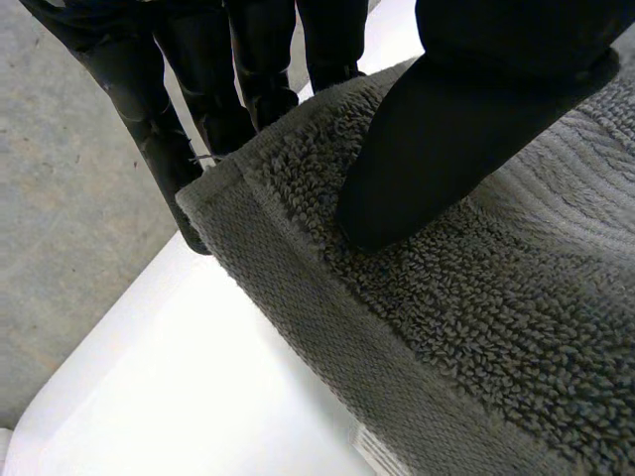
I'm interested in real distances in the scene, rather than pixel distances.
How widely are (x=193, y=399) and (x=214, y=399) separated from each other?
0.025 meters

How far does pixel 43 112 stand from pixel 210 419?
0.422 metres

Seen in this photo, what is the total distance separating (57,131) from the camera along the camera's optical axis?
0.464 m

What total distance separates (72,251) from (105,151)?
0.443 ft

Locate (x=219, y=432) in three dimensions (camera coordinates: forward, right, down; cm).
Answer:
(23.4, -6.0, 11.6)

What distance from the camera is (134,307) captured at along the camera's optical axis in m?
0.469

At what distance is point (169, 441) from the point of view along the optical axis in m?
0.261

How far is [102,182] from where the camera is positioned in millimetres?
498

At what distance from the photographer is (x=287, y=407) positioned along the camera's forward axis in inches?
8.37

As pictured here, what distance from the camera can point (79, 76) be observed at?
0.465 meters

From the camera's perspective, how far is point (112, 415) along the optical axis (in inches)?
13.16

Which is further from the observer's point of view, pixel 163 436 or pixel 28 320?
pixel 28 320

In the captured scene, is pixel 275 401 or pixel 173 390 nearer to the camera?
pixel 275 401

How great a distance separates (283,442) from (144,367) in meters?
0.209

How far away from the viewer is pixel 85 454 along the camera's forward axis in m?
0.320

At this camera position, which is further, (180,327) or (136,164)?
(136,164)

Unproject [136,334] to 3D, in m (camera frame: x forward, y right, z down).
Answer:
(0.411, -0.193, 0.099)
